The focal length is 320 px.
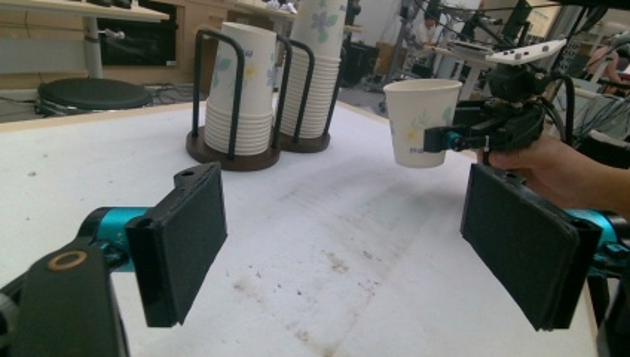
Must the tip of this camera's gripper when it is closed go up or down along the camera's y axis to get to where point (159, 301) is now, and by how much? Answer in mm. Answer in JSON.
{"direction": "down", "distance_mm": 19}

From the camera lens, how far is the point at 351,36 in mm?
3785

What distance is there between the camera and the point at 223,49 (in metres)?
0.307

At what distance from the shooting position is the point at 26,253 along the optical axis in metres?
0.195

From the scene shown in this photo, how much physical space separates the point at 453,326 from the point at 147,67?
114.02 inches

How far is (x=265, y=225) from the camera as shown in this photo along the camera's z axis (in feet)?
0.883

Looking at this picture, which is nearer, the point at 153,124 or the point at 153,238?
the point at 153,238

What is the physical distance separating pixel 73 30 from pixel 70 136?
6.513 ft

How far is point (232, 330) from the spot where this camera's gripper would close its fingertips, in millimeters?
115

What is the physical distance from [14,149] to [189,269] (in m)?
0.326

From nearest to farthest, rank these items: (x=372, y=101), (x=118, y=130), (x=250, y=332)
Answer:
(x=250, y=332) → (x=118, y=130) → (x=372, y=101)

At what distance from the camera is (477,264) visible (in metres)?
0.284

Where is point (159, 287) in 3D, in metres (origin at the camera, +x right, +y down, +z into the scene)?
(-0.033, 0.023, 0.068)

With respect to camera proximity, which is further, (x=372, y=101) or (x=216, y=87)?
(x=372, y=101)

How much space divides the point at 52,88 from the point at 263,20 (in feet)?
5.915

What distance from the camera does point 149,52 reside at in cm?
251.6

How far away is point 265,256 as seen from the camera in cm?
23.7

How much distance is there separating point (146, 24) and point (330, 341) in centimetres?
285.1

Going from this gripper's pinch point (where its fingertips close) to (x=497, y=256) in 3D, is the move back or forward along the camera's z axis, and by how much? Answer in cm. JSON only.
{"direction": "back", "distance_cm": 2.6}

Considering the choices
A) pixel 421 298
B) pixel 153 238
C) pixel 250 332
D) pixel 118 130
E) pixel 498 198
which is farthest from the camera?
pixel 118 130

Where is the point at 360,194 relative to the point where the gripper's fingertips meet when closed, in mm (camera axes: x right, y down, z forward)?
(40, 10, 241)

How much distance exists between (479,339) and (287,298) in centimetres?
12.8

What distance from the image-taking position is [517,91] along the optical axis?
0.315m

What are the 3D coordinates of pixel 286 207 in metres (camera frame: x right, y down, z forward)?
(-0.027, 0.027, 0.300)

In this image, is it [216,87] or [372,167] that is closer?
[216,87]

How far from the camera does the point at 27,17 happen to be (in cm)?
165.1

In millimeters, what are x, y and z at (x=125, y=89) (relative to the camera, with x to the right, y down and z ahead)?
(-659, -307, 1114)
